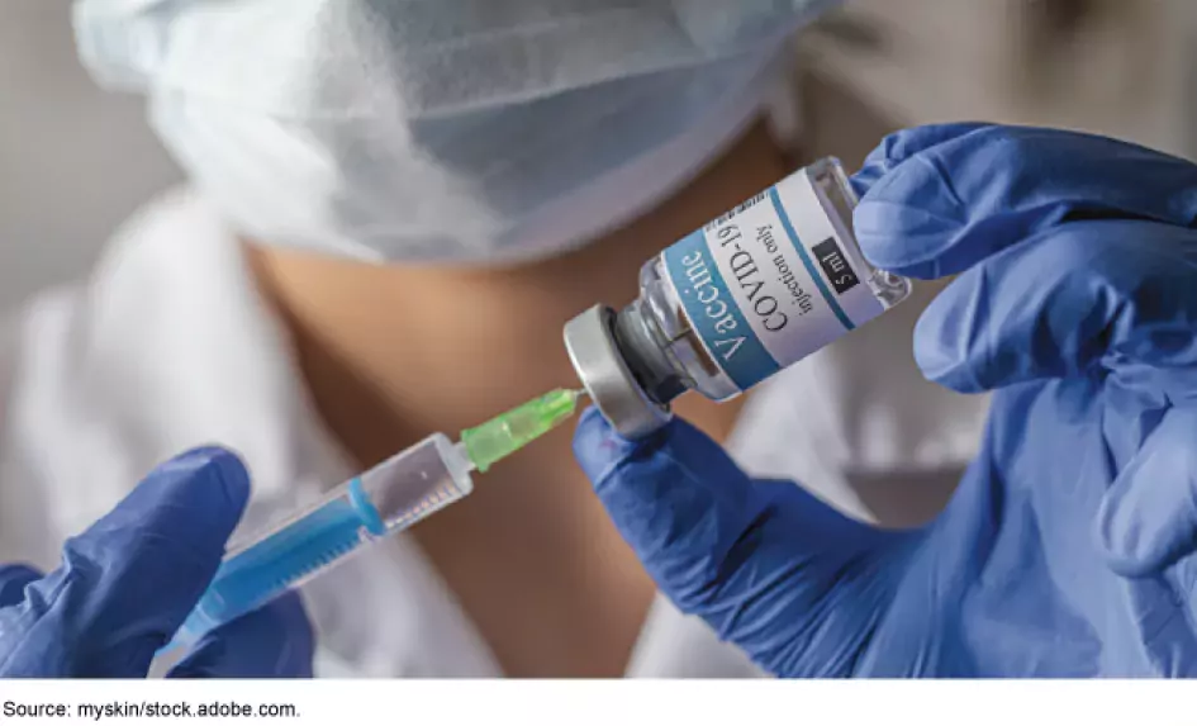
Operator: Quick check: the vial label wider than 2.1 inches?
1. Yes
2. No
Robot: 2
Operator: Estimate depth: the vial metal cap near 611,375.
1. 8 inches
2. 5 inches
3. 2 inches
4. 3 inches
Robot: 1
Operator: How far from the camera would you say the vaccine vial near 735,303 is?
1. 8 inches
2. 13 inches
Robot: 1
